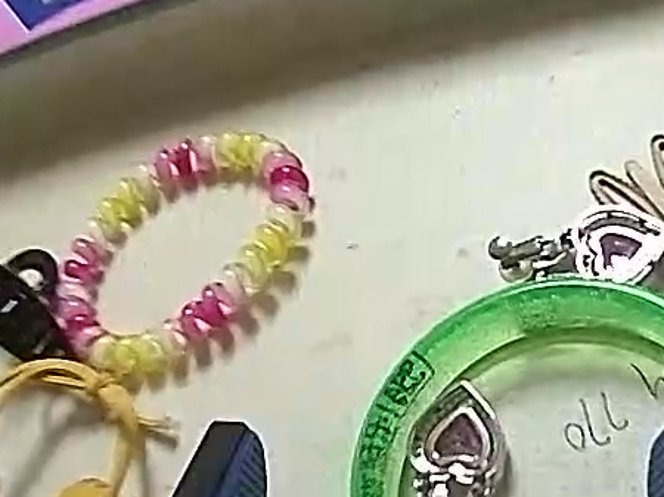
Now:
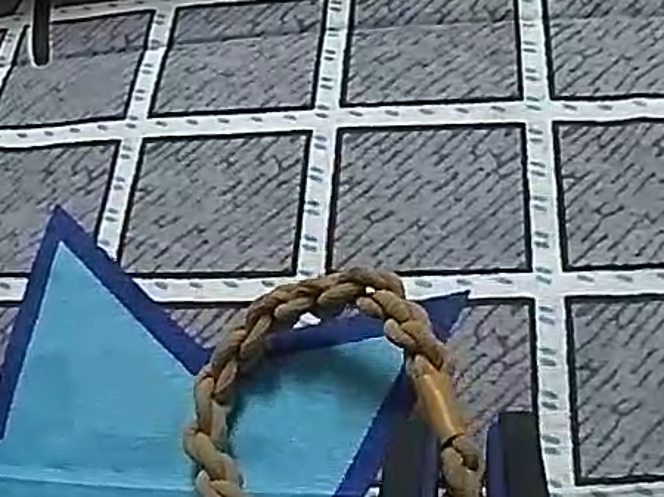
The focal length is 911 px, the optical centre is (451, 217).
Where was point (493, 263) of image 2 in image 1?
out of view
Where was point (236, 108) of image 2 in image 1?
out of view
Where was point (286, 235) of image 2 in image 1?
out of view
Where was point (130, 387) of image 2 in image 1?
out of view
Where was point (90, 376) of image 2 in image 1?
out of view
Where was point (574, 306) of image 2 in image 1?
out of view
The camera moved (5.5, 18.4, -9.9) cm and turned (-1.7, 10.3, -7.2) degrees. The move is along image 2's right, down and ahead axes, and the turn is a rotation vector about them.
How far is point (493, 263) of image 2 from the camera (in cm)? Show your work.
Match in image 1: out of view, so can't triangulate
Depth: about 16.5 cm
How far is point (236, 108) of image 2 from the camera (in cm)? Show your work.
Match in image 1: out of view, so can't triangulate
Depth: about 19.1 cm
